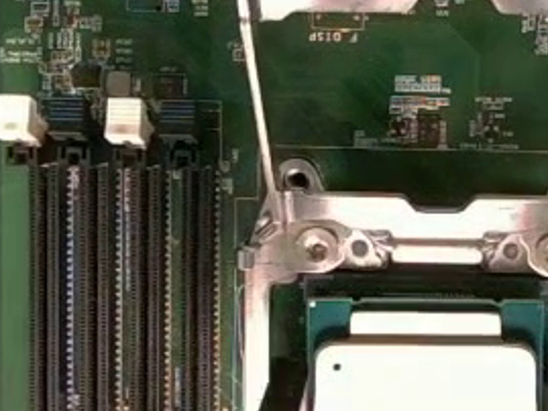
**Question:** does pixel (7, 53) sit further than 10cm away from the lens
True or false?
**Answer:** true

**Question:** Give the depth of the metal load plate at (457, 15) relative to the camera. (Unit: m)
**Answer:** 0.156m

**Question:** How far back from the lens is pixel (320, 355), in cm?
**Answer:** 15.4cm

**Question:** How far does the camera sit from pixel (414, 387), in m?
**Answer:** 0.152m

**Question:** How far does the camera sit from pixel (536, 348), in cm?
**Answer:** 15.1cm

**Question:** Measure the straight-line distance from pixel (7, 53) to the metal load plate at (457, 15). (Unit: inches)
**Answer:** 3.6in

